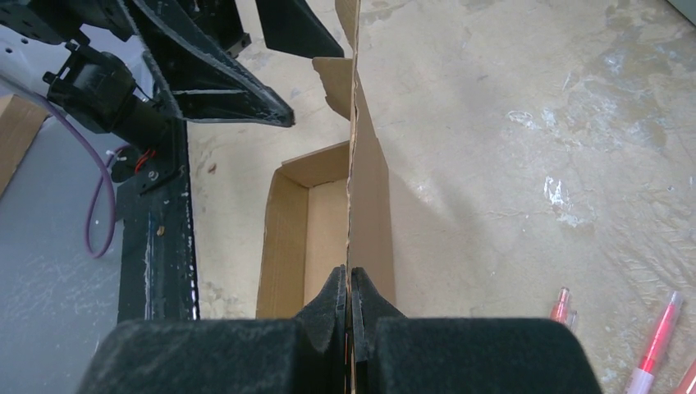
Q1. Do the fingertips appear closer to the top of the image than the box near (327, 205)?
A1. No.

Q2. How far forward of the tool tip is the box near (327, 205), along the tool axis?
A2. 16.4 centimeters.

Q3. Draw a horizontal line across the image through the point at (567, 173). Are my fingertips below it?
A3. Yes.

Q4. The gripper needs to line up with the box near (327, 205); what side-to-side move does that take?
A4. Left 2.6 centimeters.

